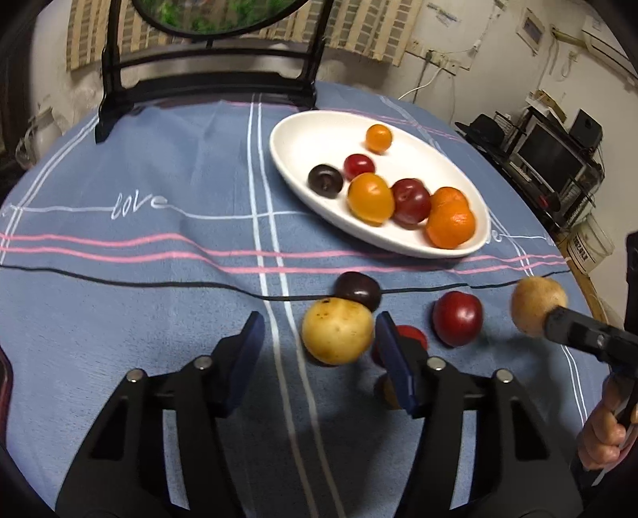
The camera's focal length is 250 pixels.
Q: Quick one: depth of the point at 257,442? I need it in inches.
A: about 3.7 inches
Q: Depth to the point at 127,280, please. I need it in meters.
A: about 0.127 meters
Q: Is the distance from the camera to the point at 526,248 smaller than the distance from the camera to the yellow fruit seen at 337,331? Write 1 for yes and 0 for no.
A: 0
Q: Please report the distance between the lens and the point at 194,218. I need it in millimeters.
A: about 175 millimeters
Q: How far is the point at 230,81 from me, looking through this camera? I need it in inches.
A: about 11.9 inches
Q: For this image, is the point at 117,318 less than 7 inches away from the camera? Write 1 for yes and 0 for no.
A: 1
